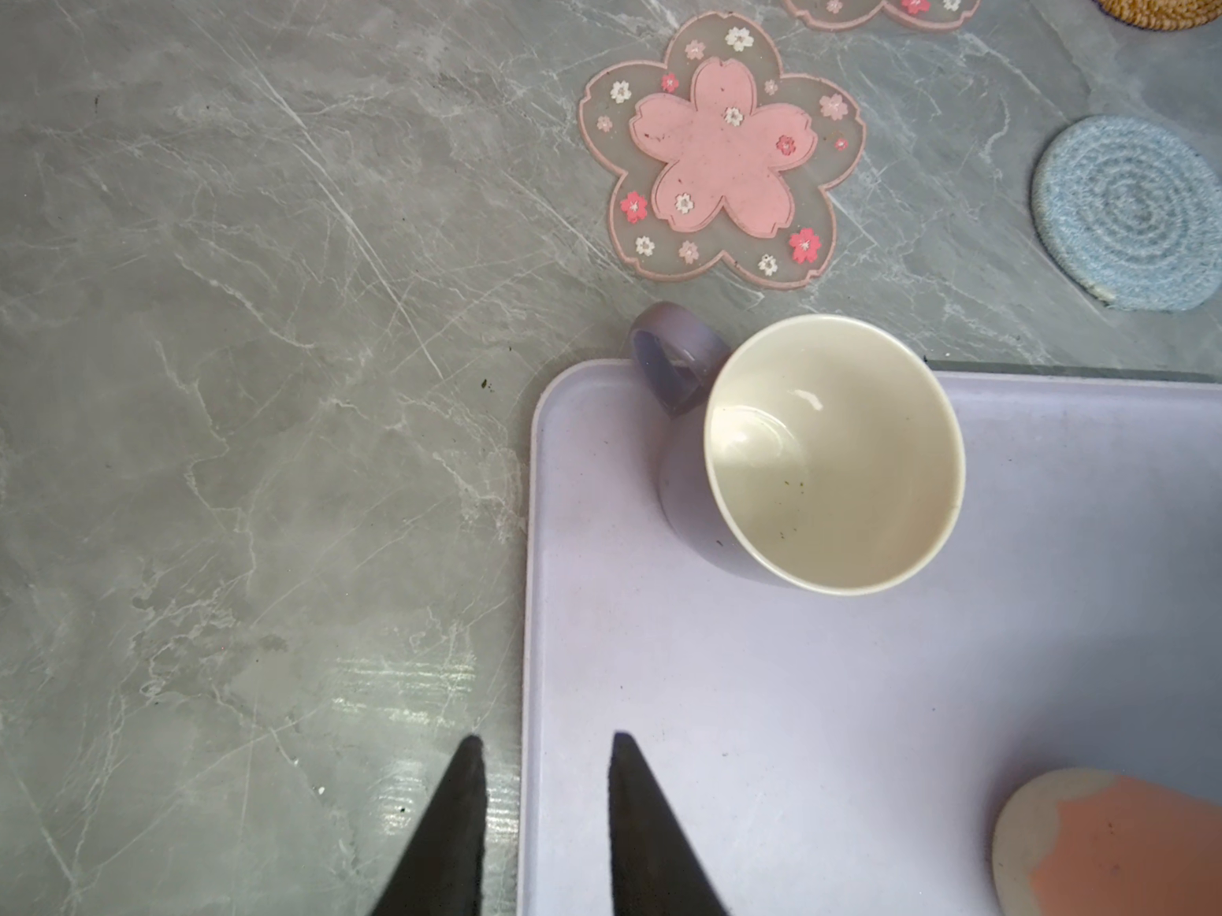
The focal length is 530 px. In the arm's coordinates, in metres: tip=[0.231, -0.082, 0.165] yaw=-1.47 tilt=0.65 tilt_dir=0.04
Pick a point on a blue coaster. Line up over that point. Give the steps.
Blue coaster: at (1131, 198)
Spot straight below the gripper: (528, 649)
Gap right in the image ≈ 0.322 m
Gap up in the image ≈ 0.213 m
Image right, in the arm's axes = (cos(yaw), sin(yaw)) = (cos(-1.47), sin(-1.47)) = (0.101, -0.995)
Image up, in the arm's axes = (-sin(yaw), cos(yaw)) = (0.995, 0.101)
Move = gap right × image right + gap up × image up = 0.322 × (0.101, -0.995) + 0.213 × (0.995, 0.101) = (0.244, -0.299) m
New position = tip + move = (0.231, -0.082) + (0.244, -0.299) = (0.475, -0.381) m
Length of the move = √(0.244² + (-0.299)²) = 0.386 m
Already lined up (within 0.02 m)? 0.386 ≥ 0.02, so no
